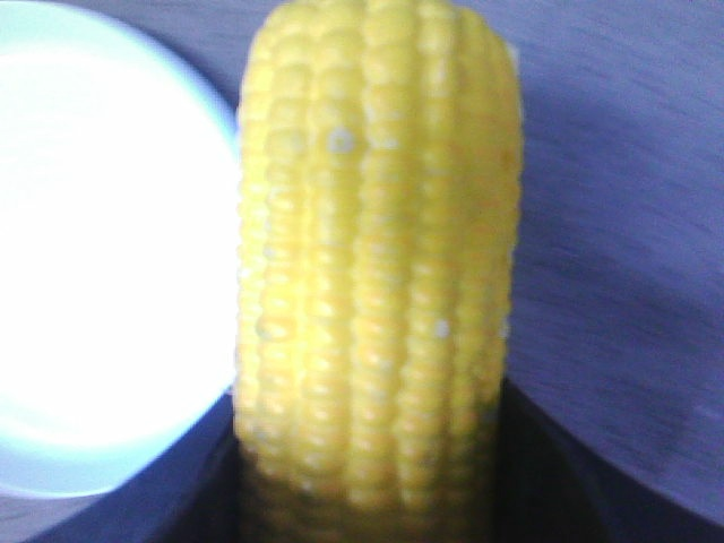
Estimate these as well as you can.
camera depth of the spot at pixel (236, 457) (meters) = 0.083
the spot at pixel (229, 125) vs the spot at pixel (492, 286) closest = spot at pixel (492, 286)
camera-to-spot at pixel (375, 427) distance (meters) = 0.076
